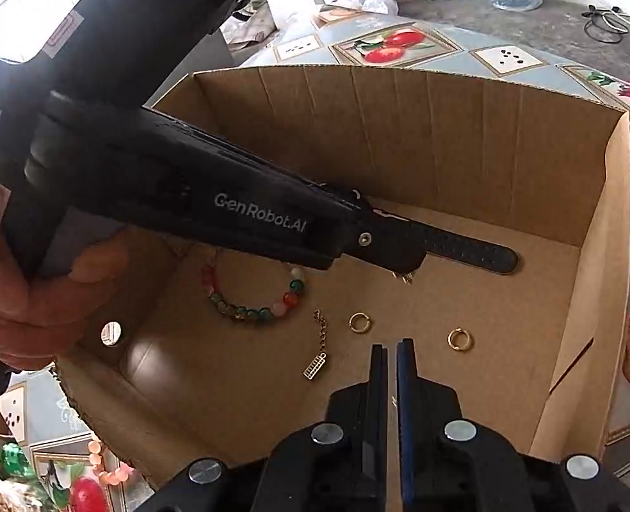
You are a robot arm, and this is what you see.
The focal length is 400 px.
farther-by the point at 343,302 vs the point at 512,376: 62 mm
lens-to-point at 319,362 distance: 233 mm
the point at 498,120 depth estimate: 181 mm
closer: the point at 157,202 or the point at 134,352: the point at 157,202
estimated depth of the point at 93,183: 72 mm
